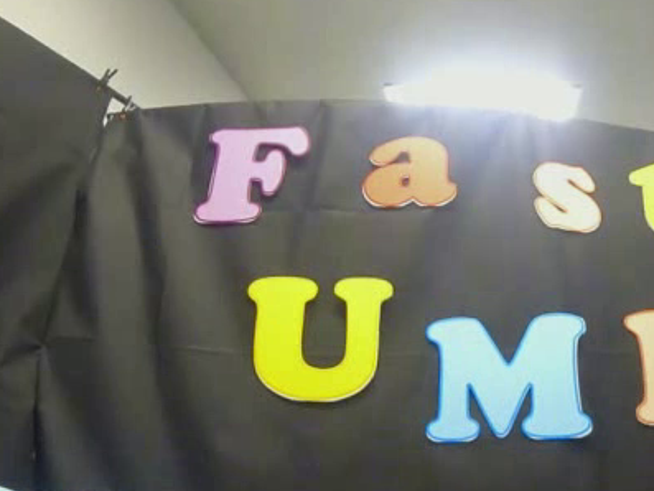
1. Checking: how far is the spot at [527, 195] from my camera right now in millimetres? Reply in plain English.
I'd estimate 1257mm.
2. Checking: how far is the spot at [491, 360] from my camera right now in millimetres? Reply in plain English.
I'd estimate 1068mm.
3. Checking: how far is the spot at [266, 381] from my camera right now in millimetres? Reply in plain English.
I'd estimate 1142mm.
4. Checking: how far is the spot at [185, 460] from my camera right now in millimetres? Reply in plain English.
I'd estimate 1061mm.
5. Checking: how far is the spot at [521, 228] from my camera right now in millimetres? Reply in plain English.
I'd estimate 1218mm.
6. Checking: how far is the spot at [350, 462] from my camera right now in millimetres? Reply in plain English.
I'd estimate 1033mm.
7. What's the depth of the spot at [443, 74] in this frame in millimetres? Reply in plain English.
2800mm, roughly.
